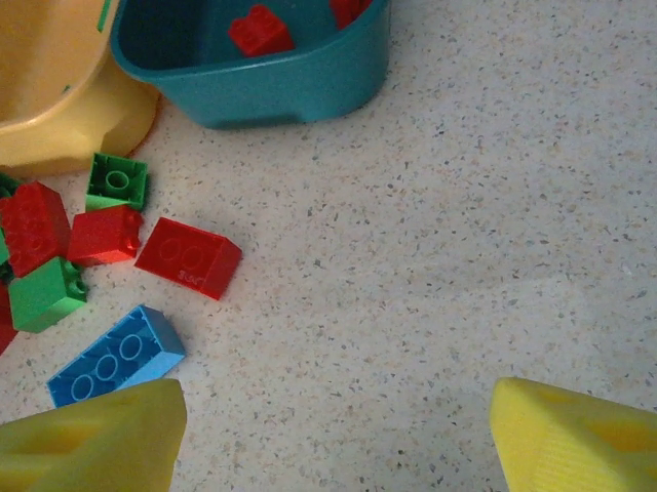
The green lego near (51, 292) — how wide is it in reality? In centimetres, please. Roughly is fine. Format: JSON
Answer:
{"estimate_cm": 4}
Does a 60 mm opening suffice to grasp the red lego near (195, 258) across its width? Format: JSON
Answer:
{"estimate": true}
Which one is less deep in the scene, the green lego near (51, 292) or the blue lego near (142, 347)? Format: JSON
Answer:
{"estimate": "blue lego"}
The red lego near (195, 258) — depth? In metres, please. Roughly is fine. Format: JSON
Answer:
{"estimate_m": 0.21}
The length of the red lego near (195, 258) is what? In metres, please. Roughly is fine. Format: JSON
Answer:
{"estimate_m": 0.05}
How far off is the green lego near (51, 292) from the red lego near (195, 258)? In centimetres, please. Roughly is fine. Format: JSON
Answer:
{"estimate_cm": 10}
